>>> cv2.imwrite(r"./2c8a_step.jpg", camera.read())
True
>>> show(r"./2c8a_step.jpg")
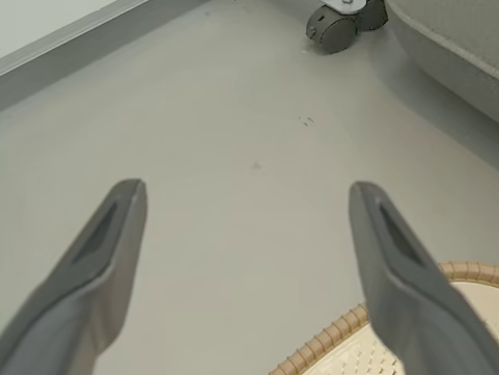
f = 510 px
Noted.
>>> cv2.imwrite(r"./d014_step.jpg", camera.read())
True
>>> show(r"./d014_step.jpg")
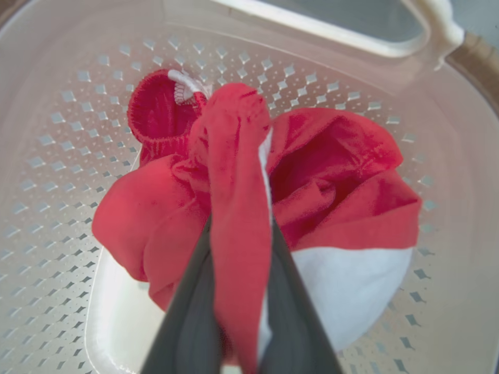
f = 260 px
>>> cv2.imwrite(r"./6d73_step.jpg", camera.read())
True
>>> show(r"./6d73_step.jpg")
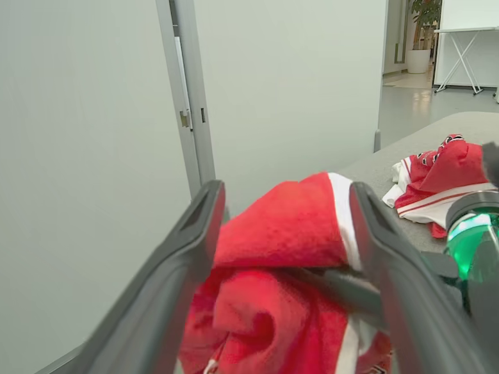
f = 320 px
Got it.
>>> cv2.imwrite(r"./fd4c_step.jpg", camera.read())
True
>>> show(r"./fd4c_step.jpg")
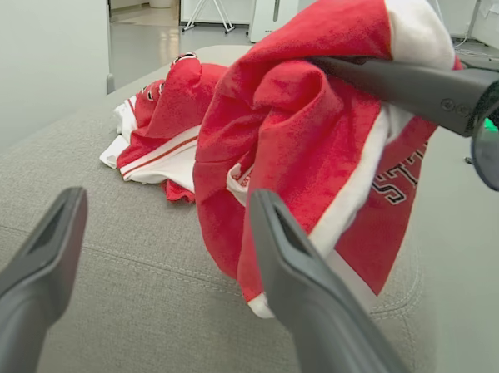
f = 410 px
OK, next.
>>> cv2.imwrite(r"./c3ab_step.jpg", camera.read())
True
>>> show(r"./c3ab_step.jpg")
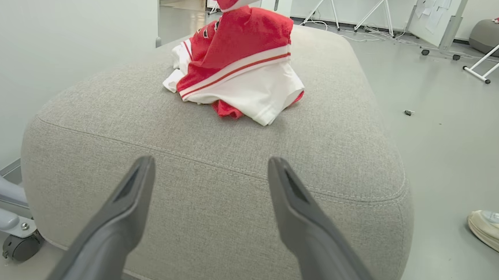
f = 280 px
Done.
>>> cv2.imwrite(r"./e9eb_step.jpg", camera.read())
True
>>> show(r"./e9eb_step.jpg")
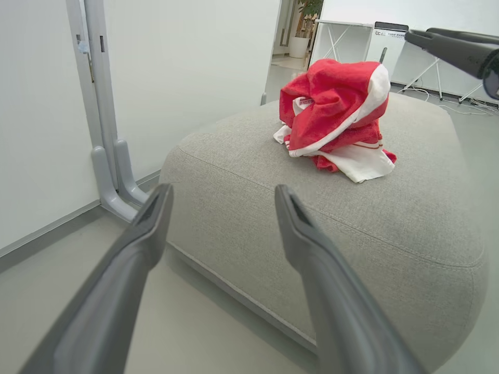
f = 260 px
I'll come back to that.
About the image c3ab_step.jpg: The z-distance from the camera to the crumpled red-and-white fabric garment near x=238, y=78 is 35.3 centimetres.
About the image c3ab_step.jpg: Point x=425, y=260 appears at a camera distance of 64.0 centimetres.
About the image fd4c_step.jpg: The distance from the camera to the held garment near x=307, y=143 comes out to 18.3 centimetres.
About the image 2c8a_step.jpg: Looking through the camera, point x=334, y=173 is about 51.2 centimetres away.
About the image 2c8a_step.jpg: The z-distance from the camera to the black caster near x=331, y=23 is 58.0 centimetres.
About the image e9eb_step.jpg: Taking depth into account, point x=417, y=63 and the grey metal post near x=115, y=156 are 355.4 centimetres apart.
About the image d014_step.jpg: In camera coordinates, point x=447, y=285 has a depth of 12.4 centimetres.
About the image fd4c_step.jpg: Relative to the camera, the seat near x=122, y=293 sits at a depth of 33.9 centimetres.
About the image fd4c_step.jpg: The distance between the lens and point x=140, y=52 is 283.8 centimetres.
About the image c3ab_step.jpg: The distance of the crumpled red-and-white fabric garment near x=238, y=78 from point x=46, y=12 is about 57.5 centimetres.
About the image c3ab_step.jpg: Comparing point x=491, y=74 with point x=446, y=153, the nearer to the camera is point x=446, y=153.
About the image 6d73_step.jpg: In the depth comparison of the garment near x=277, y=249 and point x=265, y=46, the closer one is the garment near x=277, y=249.
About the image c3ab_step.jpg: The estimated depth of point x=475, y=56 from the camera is 275.0 centimetres.
